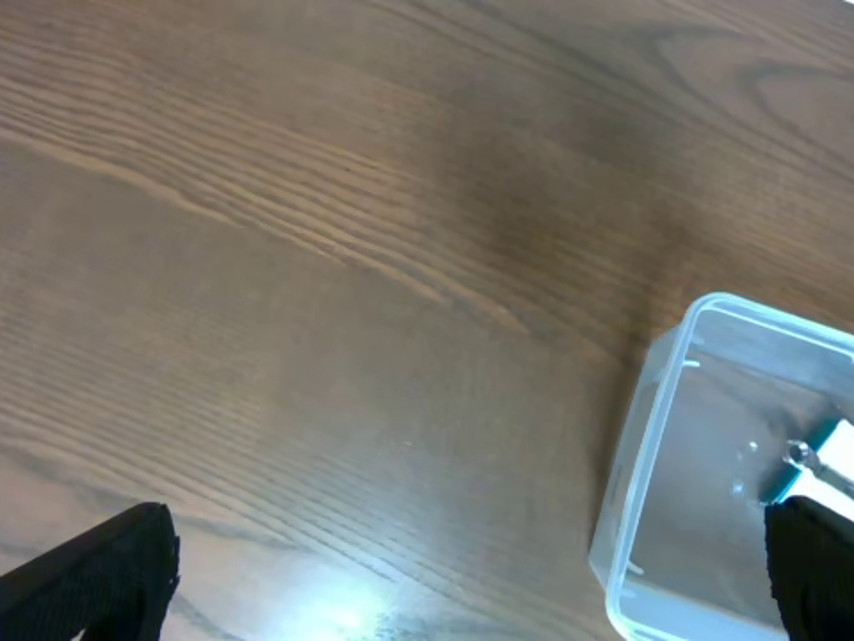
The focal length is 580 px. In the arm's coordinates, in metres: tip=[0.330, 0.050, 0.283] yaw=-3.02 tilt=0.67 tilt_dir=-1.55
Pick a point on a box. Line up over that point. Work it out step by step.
Box: at (755, 373)
Spot straight below the gripper: (455, 463)
Offset right in the picture ≈ 0.208 m
Offset up in the picture ≈ 0.062 m
Picture right, in the arm's axes = (cos(yaw), sin(yaw)) = (cos(-3.02), sin(-3.02)) = (-0.993, -0.121)
Picture up, in the arm's axes = (-sin(yaw), cos(yaw)) = (0.121, -0.993)
Move = offset right × picture right + offset up × picture up = 0.208 × (-0.993, -0.121) + 0.062 × (0.121, -0.993) = (-0.199, -0.087) m
New position = tip + move = (0.330, 0.050) + (-0.199, -0.087) = (0.131, -0.037) m
Distance to move = √((-0.199)² + (-0.087)²) = 0.217 m
Lined up before the move (within 0.02 m)? 0.217 ≥ 0.02, so no
